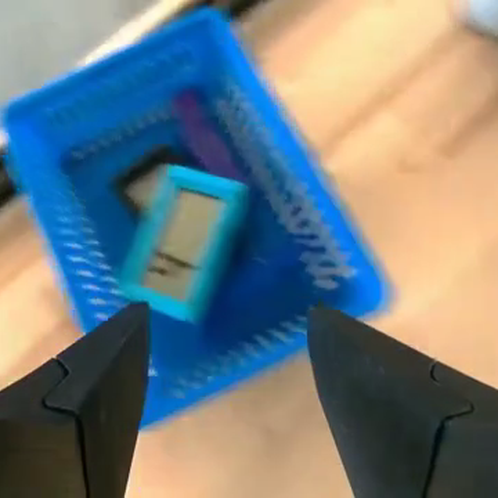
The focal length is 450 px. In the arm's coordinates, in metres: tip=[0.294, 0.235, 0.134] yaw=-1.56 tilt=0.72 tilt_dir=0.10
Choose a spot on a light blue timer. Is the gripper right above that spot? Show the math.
Light blue timer: pixel (184, 242)
Where the gripper would land: (229, 364)
Error right in the image ≈ -0.016 m
Error up in the image ≈ 0.051 m
Image right, in the arm's axes = (cos(yaw), sin(yaw)) = (cos(-1.56), sin(-1.56)) = (0.011, -1.000)
Image up, in the arm's axes = (-sin(yaw), cos(yaw)) = (1.000, 0.011)
Move = error right × image right + error up × image up = -0.016 × (0.011, -1.000) + 0.051 × (1.000, 0.011) = (0.051, 0.017) m
Target = tip + move = (0.294, 0.235) + (0.051, 0.017) = (0.345, 0.252) m
Length of the move = √(0.051² + 0.017²) = 0.054 m
Lined up (within 0.02 m)? 0.054 ≥ 0.02, so no
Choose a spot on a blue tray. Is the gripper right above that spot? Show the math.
Blue tray: pixel (49, 125)
Where the gripper would land: (229, 364)
Error right in the image ≈ -0.084 m
Error up in the image ≈ 0.116 m
Image right, in the arm's axes = (cos(yaw), sin(yaw)) = (cos(-1.56), sin(-1.56)) = (0.011, -1.000)
Image up, in the arm's axes = (-sin(yaw), cos(yaw)) = (1.000, 0.011)
Move = error right × image right + error up × image up = -0.084 × (0.011, -1.000) + 0.116 × (1.000, 0.011) = (0.115, 0.085) m
Target = tip + move = (0.294, 0.235) + (0.115, 0.085) = (0.409, 0.320) m
Length of the move = √(0.115² + 0.085²) = 0.143 m
Lined up (within 0.02 m)? 0.143 ≥ 0.02, so no
